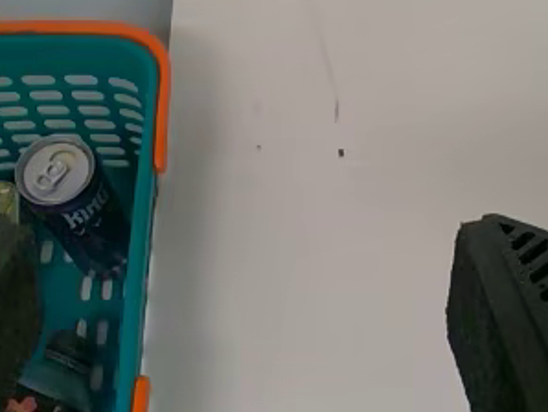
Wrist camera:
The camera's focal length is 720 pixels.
Estimate the camera's range to the drink can at (89, 221). (Unit: inches) Roughly is fine. Return JSON. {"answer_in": 20}
Could you estimate how far point (319, 366) is from the camera, in inches? Roughly is fine. Return JSON. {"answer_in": 17}
Looking at this photo, would you say point (221, 319) is nearer to the camera than the dark cap at (67, 357)? Return JSON. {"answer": true}
Of the two, point (536, 400) and point (425, 271), which is closest to the camera? Return JSON. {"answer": "point (536, 400)"}
